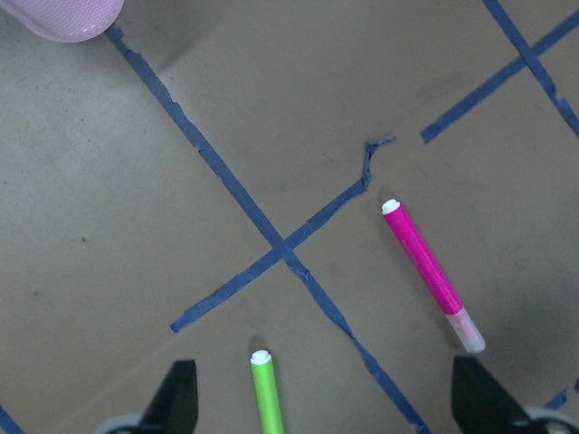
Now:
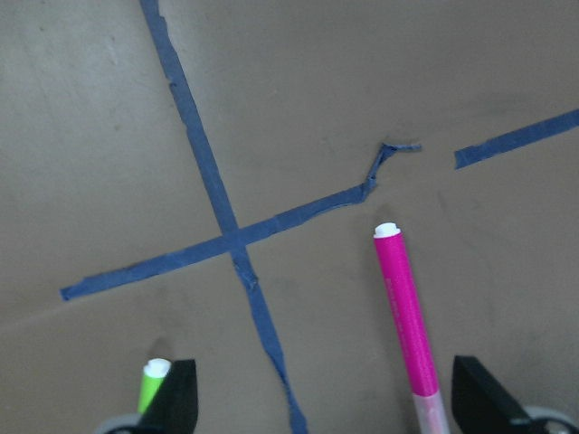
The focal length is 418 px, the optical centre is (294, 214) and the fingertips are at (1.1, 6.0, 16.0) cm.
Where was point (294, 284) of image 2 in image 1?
[336, 265]
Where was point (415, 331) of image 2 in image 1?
[433, 270]
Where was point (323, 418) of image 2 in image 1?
[388, 353]
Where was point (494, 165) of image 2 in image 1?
[451, 133]
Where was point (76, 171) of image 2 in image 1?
[151, 236]
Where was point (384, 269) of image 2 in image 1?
[397, 234]
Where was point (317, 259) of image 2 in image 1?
[347, 243]
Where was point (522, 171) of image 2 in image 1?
[472, 129]
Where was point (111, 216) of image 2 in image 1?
[188, 261]
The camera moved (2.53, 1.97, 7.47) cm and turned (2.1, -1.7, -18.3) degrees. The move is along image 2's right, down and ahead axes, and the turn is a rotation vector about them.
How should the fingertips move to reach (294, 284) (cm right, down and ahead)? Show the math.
Same point in image 1: (336, 265)
Lens distortion: small
Without the rotation = (336, 265) rotated by (-2.1, 1.7, 18.3) degrees = (328, 293)
Disparity in x = 328 - 294 = 34 px
Pixels from centre = 328 - 294 = 34 px
Depth = (focal length * move right - pixels from centre * move ahead) / disparity = (418 * 2.53 - 34 * 7.47) / 34 = (1057.54 - 253.98) / 34 = 803.56 / 34 = 23.6 cm
Right of the camera = (x - centre x) * depth / focal length = (294 - 294) * 23.6 / 418 = 0.0 cm
Down from the camera = (y - centre y) * depth / focal length = (284 - 214) * 23.6 / 418 = 4.0 cm
Offset = (right, down, depth) - fingertips = (0.0, 4.0, 23.6) - (1.1, 6.0, 16.0) = (-1.1, -2.0, 7.6) cm
If I closed now, would that point be between the fingertips? no
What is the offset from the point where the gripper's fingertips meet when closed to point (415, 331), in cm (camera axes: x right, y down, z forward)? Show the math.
Same point in image 1: (433, 270)
Lens distortion: small
Without the rotation = (433, 270) rotated by (-2.1, 1.7, 18.3) degrees = (420, 330)
Disparity in x = 420 - 415 = 5 px, too small to triangulate
Depth by eye: about 23.4 cm
Right of the camera = (x - centre x) * depth / focal length = (415 - 294) * 23.4 / 418 = 6.8 cm
Down from the camera = (y - centre y) * depth / focal length = (331 - 214) * 23.4 / 418 = 6.5 cm
Offset = (right, down, depth) - fingertips = (6.8, 6.5, 23.4) - (1.1, 6.0, 16.0) = (5.7, 0.5, 7.4) cm
If I closed now, would that point be between the fingertips? no
